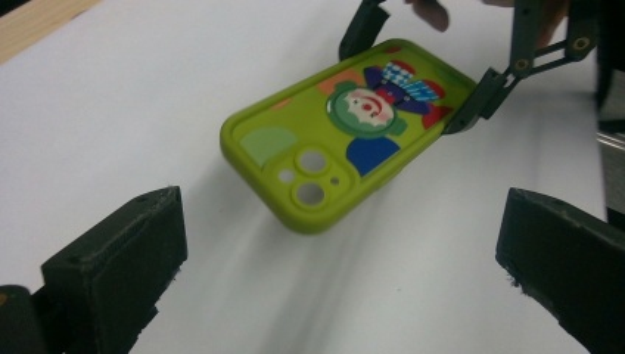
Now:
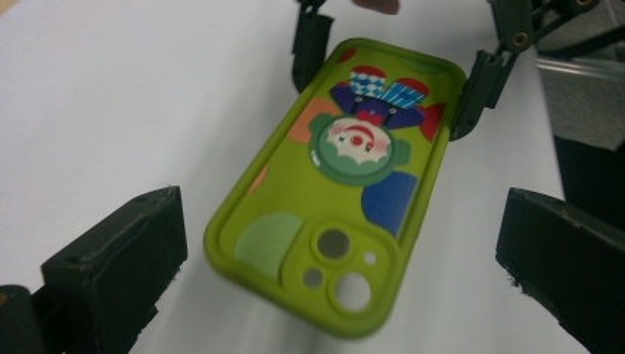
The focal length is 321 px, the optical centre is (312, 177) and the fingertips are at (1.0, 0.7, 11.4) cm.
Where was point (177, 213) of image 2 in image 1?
[319, 195]
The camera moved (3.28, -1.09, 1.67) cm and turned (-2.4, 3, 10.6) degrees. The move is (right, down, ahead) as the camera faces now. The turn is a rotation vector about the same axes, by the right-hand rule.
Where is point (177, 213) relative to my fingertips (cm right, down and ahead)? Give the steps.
Match in image 1: (319, 195)
Lens distortion: small
Without the rotation = (319, 195) rotated by (2.4, -3, -10.6) degrees = (304, 182)
Shift in x = 304 − 177 = 127 px
Pixels from centre = 304 − 312 = -8 px
Depth = (focal length × move right − pixels from centre × move ahead) / shift = (321 × 3.28 − (-8) × 1.67) / 127 = (1052.88 − (-13.36)) / 127 = 1066.24 / 127 = 8.4 cm
Right of the camera = (x − centre x) × depth / focal length = (177 − 312) × 8.4 / 321 = -3.5 cm
Down from the camera = (y − centre y) × depth / focal length = (213 − 177) × 8.4 / 321 = 0.9 cm
From the fingertips = (right, down, depth) − fingertips = (-3.5, 0.9, 8.4) − (1.0, 0.7, 11.4) = (-4.5, 0.2, -3.0) cm
Is that point where the fingertips would close? maybe
